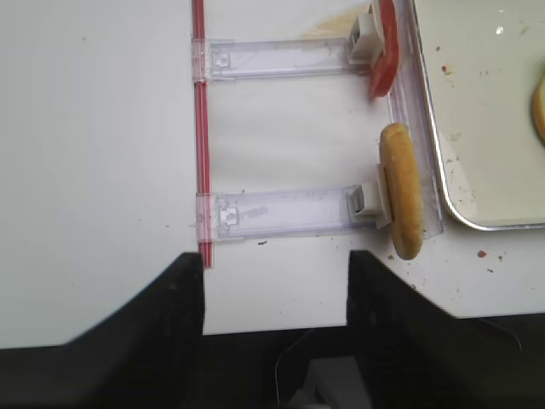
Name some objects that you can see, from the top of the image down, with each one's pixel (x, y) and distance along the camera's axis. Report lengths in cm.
- clear plastic rail: [213, 60], 36.2 cm
- red oval object: [384, 70], 31.4 cm
- red strip: [201, 112], 34.9 cm
- brown oval bread: [398, 161], 25.2 cm
- clear plastic rail: [230, 216], 32.8 cm

